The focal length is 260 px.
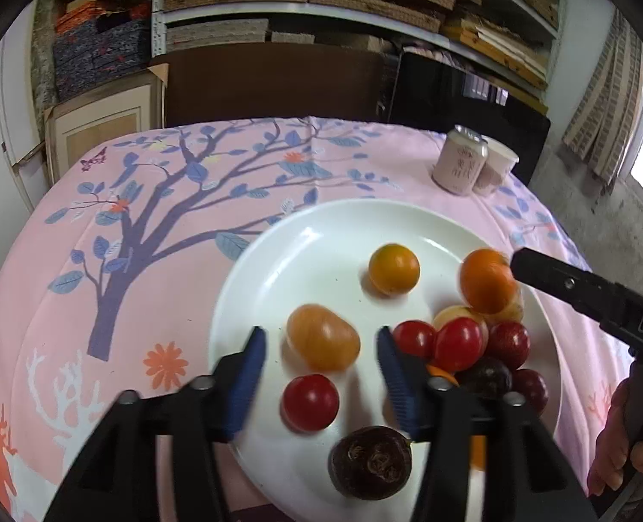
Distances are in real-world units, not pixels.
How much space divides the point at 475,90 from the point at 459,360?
3.867ft

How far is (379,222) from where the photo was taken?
226 millimetres

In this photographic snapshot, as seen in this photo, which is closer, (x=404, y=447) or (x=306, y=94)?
(x=404, y=447)

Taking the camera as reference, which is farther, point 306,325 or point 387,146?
point 387,146

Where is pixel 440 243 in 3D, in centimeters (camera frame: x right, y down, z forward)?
(11.1, -1.7, 22.8)

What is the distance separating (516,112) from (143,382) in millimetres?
1522

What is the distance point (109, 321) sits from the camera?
14.8cm

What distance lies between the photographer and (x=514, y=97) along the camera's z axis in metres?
0.806

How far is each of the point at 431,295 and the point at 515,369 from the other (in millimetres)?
93

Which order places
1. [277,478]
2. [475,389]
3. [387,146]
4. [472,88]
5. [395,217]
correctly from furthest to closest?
[472,88] → [387,146] → [395,217] → [475,389] → [277,478]

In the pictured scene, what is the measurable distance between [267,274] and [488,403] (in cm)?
14.3

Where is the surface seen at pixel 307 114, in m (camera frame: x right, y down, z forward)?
(-0.053, -0.570, 0.911)

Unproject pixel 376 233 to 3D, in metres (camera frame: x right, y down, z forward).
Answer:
(0.048, -0.024, 0.224)

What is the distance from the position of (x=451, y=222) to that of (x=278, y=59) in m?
0.911

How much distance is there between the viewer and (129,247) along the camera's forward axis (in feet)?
0.645

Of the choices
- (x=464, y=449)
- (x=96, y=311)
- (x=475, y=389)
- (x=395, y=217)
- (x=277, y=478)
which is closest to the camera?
(x=464, y=449)

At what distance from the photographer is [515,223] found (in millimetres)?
317

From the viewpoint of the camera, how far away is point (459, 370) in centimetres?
12.7

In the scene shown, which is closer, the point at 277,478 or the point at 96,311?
the point at 277,478

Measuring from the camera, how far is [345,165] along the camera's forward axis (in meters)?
0.332

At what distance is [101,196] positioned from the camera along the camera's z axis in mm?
241

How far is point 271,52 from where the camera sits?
0.719m

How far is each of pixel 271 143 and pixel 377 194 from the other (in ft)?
0.575
